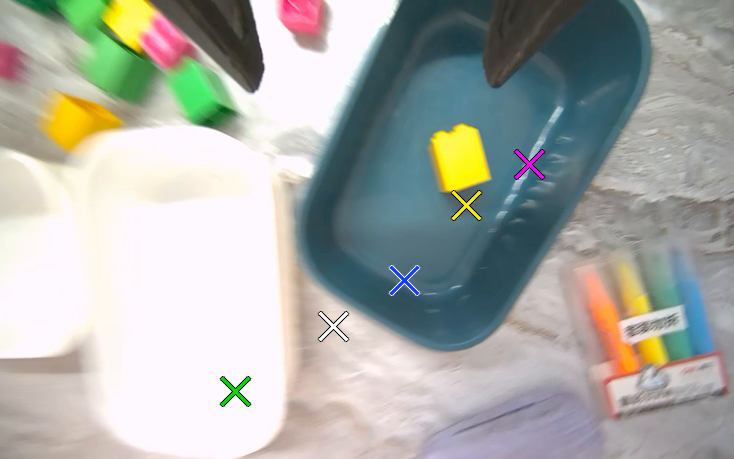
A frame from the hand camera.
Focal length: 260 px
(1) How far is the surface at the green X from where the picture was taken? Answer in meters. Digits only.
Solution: 0.262
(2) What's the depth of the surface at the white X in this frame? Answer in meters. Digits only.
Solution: 0.258
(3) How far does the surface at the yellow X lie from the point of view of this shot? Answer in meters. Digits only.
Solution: 0.229
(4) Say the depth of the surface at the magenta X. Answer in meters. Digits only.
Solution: 0.219
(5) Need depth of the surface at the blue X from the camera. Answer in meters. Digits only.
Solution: 0.239
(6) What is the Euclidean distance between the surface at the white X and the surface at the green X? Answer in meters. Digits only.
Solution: 0.120
